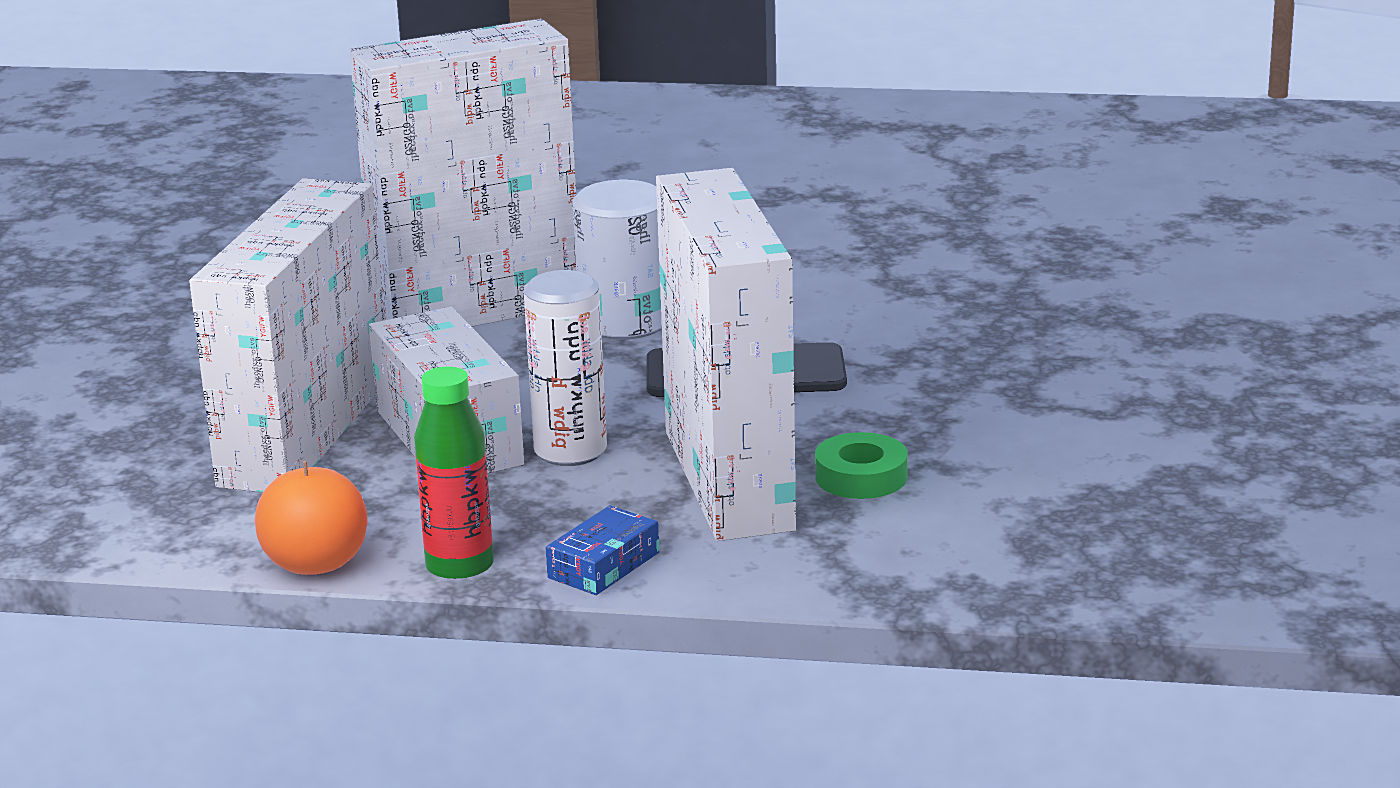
1. In the actual world, the can @ (621, 254) is how far from the box @ (467, 166)? In cm, please. Just the number.
14
2. How far away does pixel (553, 199) sit from the point where this was shot? In cm, please. Just the number.
207
3. Roughly how far is pixel (561, 81) from pixel (174, 52) in the actual scene? In cm, please. Just the number.
365
4. Could you estimate how far the can @ (621, 254) is from the camera? In cm, please. Just the number.
202
5. Pixel (1358, 326) from pixel (1374, 698), distance? In cm, please. Just the number.
121
6. Tell me the distance between the camera and the box @ (467, 166). In cm, please. Just the number.
202
7. What's the camera's distance to pixel (1358, 326)? In cm, please. Just the number.
204
8. Say the depth of pixel (1374, 698). In cm, please. Just the number.
313
